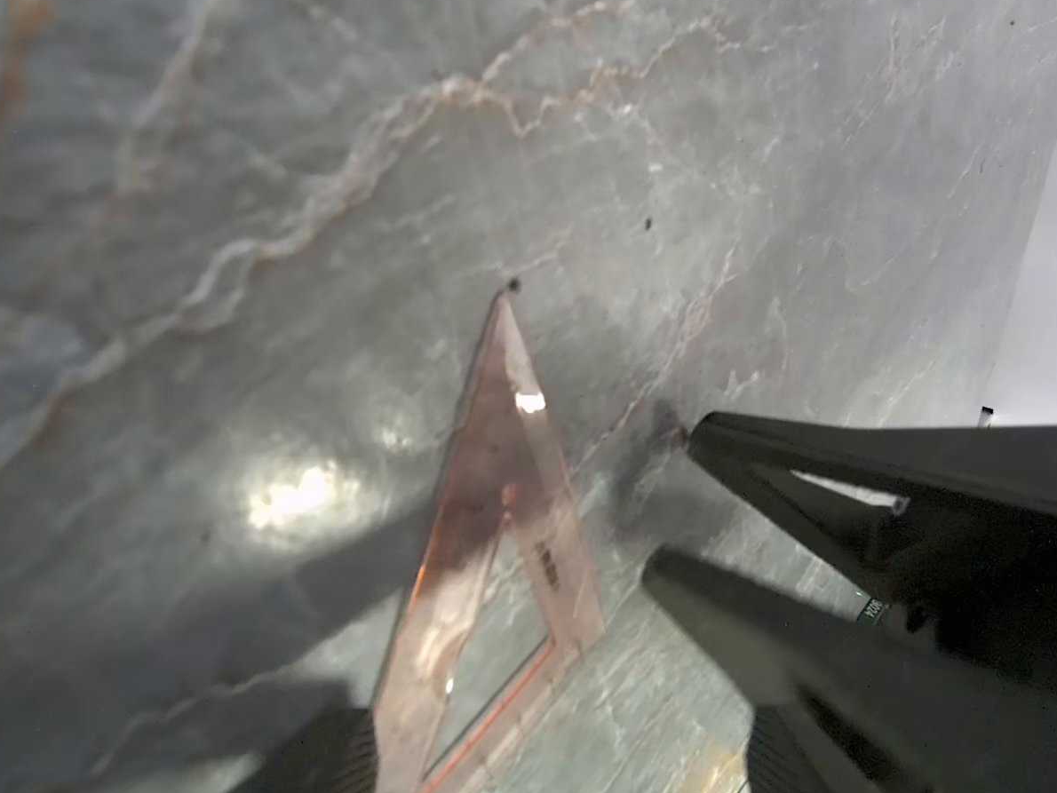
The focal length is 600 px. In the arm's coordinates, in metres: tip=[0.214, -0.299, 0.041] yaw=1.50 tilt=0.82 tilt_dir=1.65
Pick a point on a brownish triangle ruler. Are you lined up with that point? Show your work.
Brownish triangle ruler: at (492, 557)
Going straight down, the gripper lands at: (457, 659)
Gap right in the image ≈ 0.009 m
Gap up in the image ≈ 0.017 m
Image right, in the arm's axes = (cos(yaw), sin(yaw)) = (cos(1.50), sin(1.50)) = (0.071, 0.997)
Image up, in the arm's axes = (-sin(yaw), cos(yaw)) = (-0.997, 0.071)
Move = gap right × image right + gap up × image up = 0.009 × (0.071, 0.997) + 0.017 × (-0.997, 0.071) = (-0.016, 0.010) m
New position = tip + move = (0.214, -0.299) + (-0.016, 0.010) = (0.198, -0.289) m
Distance to move = √((-0.016)² + 0.010²) = 0.019 m
Lined up (within 0.02 m)? 0.019 < 0.02, so yes
